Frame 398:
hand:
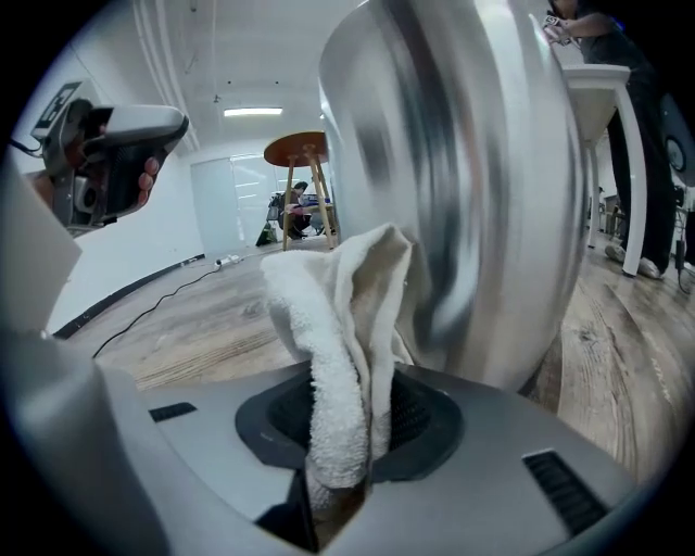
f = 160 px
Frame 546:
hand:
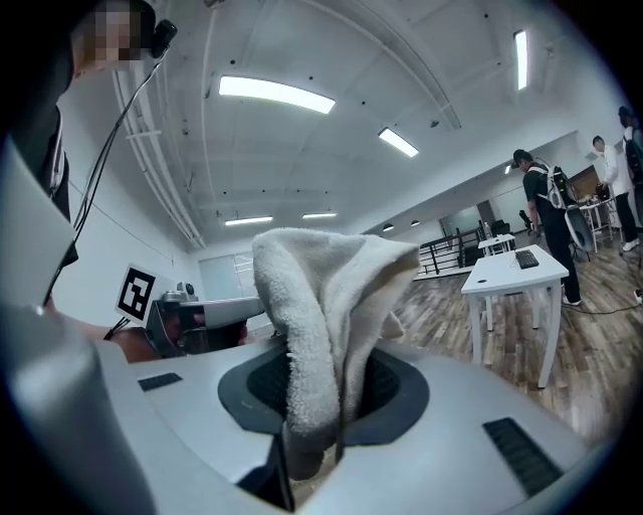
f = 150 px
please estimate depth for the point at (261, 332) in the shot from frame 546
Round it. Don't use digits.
twelve feet
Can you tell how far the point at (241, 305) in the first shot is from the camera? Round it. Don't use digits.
one foot
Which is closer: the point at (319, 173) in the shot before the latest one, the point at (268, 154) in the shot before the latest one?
the point at (268, 154) in the shot before the latest one
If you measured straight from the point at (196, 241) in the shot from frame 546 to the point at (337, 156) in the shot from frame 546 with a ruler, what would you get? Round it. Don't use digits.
fourteen feet
